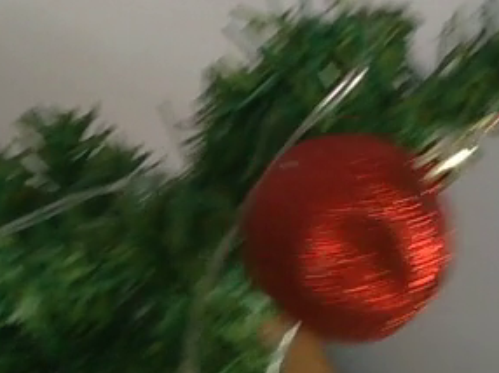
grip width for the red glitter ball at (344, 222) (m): 0.048
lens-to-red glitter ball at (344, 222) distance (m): 0.162
